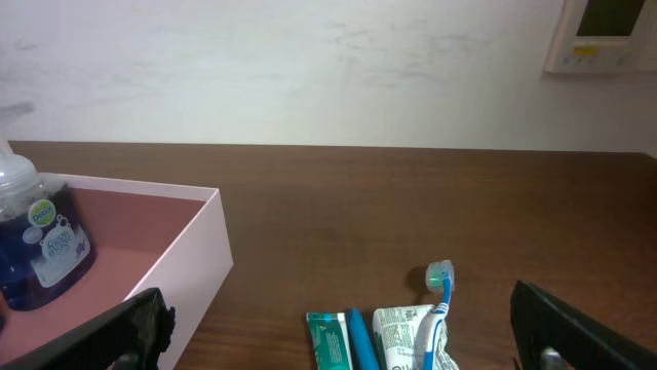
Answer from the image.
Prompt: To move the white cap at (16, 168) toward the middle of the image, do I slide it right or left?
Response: right

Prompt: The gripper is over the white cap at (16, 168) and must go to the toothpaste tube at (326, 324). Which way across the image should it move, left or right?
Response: right

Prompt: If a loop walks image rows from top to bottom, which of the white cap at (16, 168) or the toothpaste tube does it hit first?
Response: the white cap

